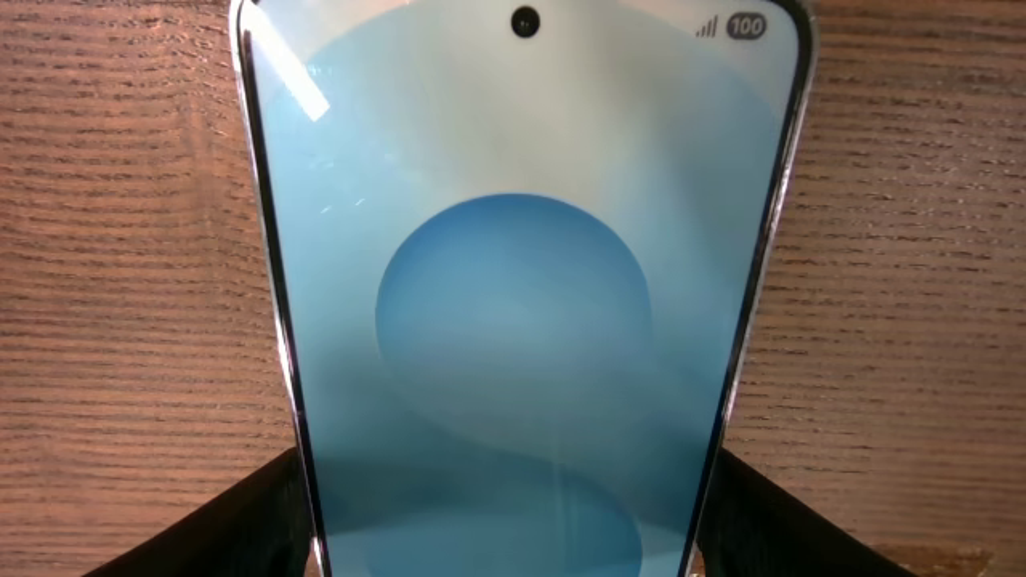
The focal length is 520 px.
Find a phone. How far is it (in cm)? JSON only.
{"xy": [521, 151], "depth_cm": 6.3}
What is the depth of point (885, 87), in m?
0.073
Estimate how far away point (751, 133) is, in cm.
6.3
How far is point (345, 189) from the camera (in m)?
0.064
